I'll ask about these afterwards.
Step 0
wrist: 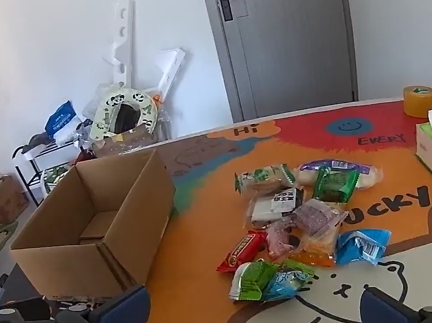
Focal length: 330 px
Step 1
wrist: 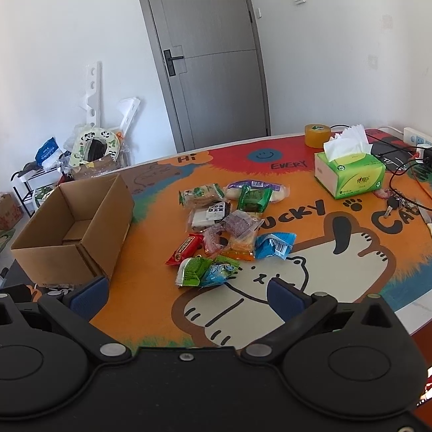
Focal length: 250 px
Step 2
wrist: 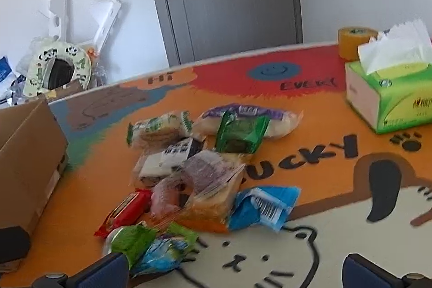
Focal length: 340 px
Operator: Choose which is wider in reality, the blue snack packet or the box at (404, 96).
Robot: The box.
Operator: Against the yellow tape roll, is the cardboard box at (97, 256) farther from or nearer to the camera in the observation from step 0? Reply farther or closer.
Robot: Closer.
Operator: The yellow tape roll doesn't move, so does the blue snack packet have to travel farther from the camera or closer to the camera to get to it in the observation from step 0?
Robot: Farther.
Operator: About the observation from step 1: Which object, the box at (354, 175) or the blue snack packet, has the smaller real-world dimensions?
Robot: The blue snack packet.
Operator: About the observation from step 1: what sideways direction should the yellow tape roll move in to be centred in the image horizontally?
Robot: Left.
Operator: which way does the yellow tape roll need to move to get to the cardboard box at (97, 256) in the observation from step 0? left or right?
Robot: Left.
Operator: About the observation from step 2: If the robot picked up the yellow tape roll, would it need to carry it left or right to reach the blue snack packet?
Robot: Left.
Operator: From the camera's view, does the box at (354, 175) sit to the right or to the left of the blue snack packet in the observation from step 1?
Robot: Right.
